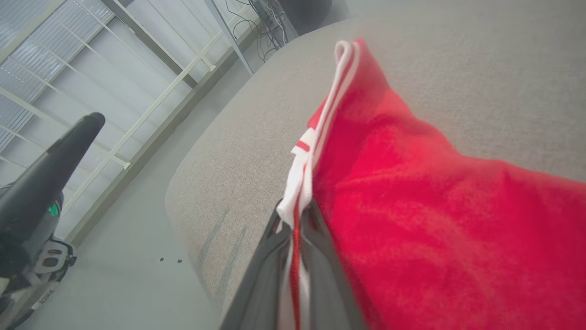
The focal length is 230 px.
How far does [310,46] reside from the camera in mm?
401

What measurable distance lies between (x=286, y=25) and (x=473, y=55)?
1.423m

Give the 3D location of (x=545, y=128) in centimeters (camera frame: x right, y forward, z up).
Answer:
(14.2, 11.9, 3.1)

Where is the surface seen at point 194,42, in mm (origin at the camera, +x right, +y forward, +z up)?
(-750, 1704, 1085)

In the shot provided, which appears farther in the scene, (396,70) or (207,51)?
(207,51)

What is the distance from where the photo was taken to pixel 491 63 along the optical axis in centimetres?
16.2

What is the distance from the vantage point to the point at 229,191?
289 mm

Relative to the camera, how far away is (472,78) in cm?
16.4

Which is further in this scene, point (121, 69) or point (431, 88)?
point (121, 69)

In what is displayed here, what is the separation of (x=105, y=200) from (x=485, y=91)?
1.807 metres

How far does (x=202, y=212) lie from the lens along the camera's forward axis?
1.022 ft

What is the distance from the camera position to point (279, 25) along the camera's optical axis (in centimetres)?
130.4

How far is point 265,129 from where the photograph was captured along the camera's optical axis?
31.1 centimetres

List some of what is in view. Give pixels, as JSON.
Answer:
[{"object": "cloth", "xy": [411, 206]}]

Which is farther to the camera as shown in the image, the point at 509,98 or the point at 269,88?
the point at 269,88

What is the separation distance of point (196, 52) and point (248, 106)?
66.67 inches

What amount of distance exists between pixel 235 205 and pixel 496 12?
31.7 centimetres

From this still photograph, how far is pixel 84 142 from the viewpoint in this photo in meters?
0.139
